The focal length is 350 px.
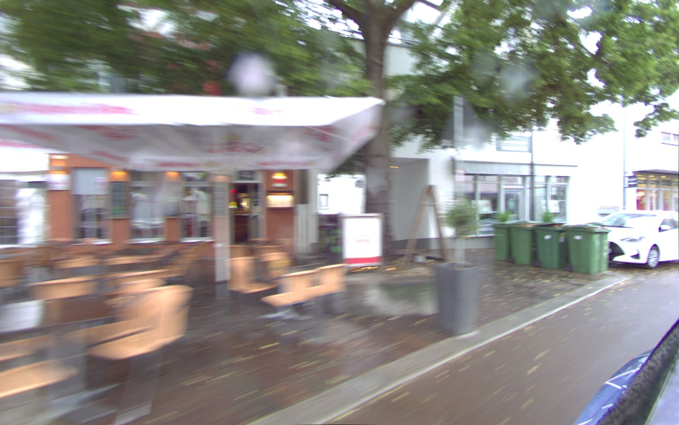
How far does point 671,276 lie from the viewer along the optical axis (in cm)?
785

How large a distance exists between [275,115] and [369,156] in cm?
295

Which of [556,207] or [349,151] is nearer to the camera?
[349,151]

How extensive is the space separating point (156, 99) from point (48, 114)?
0.96 meters

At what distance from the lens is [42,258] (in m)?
6.03

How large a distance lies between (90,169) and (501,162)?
13063 millimetres

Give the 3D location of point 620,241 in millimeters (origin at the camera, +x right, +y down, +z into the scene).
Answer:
(7327, 810, 9004)

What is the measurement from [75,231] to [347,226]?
26.8 feet

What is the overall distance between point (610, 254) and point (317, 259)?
7.20 m

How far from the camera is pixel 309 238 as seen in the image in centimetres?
1050

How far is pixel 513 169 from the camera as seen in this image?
42.5 ft

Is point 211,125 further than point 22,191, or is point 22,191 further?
point 22,191

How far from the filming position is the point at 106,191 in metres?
9.41

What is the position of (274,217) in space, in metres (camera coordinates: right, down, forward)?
(-1.75, 0.24, 10.17)

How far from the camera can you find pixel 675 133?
53.3 feet

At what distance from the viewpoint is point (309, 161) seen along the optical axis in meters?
7.60

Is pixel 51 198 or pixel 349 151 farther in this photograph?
pixel 51 198

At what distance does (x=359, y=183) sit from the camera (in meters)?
6.43

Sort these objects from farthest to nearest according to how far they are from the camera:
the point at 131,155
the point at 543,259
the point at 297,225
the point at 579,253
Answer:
the point at 297,225, the point at 543,259, the point at 579,253, the point at 131,155

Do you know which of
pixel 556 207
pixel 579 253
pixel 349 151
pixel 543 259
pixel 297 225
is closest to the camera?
pixel 349 151

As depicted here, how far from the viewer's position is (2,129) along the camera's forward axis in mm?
3752

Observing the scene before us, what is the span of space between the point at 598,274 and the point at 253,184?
957 centimetres

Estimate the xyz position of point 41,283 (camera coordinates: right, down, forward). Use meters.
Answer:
(-7.84, 1.92, 9.38)
